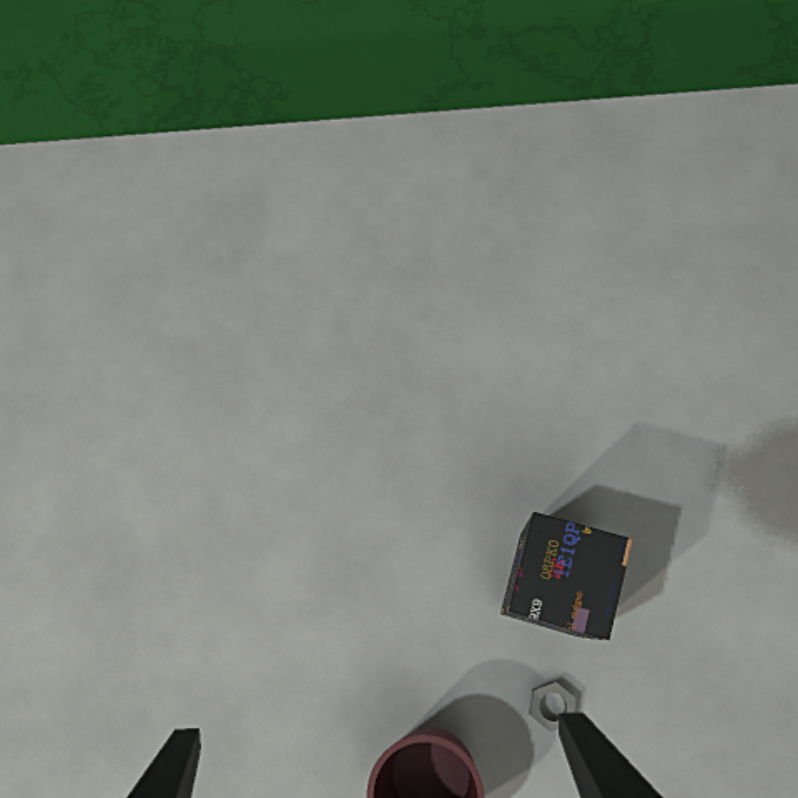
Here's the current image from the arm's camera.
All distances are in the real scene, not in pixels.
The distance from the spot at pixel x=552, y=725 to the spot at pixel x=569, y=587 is 136 millimeters.
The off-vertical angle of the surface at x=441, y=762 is 90°.
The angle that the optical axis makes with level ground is 76°.
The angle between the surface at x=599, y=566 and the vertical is 90°.
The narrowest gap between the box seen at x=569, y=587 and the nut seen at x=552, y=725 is 30 millimeters.
